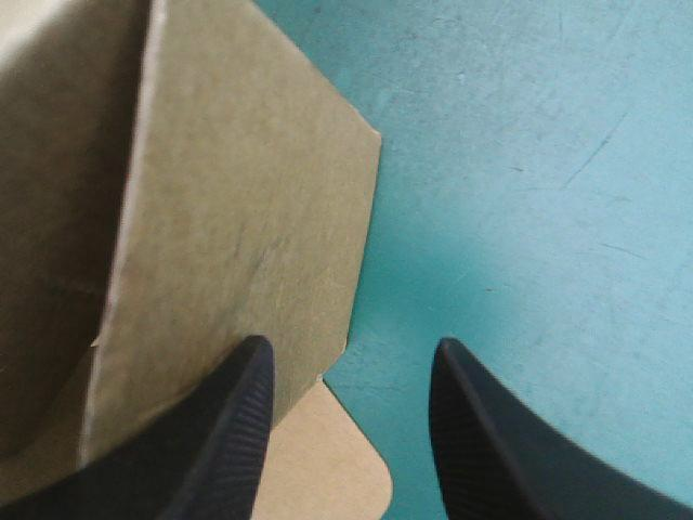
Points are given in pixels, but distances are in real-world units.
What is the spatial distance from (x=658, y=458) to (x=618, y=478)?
7.84 inches

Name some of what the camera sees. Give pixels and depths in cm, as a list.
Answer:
- bare teal-green cover (541, 163): 23.7 cm

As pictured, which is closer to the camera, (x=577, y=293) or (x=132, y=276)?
(x=132, y=276)

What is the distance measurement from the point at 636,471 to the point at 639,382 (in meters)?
0.038

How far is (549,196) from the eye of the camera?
0.237 m

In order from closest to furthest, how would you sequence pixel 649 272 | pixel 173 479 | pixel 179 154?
pixel 173 479 < pixel 179 154 < pixel 649 272

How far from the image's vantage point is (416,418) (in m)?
0.249

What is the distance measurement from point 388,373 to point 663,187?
0.473ft

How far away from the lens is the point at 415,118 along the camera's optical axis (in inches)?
9.73

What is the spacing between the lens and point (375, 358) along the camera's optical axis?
0.252m

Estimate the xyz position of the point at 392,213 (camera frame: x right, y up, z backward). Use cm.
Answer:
(2.2, 1.0, -25.0)

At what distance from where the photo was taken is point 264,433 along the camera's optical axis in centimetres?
11.2

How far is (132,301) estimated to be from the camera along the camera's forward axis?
3.34 inches

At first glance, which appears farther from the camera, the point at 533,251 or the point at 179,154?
the point at 533,251

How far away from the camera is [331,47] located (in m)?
0.253

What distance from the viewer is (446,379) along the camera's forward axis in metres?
0.104

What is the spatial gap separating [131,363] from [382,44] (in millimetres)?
202

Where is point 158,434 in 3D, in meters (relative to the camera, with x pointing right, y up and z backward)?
(-0.027, -0.029, -0.079)
